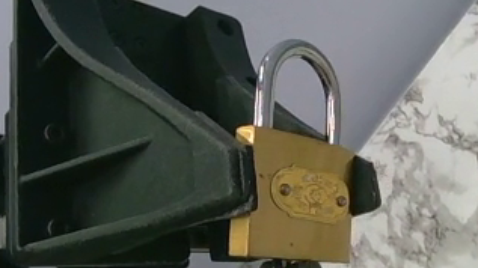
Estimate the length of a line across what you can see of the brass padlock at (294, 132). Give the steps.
Actual size: about 5.7 cm
Opposite edges: (289, 259), (299, 41)
Size in pixels = sqrt((299 - 289)^2 + (259 - 41)^2) = 218 px
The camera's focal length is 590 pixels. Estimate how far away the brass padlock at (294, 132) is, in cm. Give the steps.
Depth = focal length * actual size / size in pixels = 590 * 5.7 / 218 = 15.4 cm
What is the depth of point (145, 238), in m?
0.154
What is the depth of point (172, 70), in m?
0.225
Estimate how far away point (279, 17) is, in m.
0.645
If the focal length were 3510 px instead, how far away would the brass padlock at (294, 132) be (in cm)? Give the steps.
Depth = focal length * actual size / size in pixels = 3510 * 5.7 / 218 = 91.8 cm
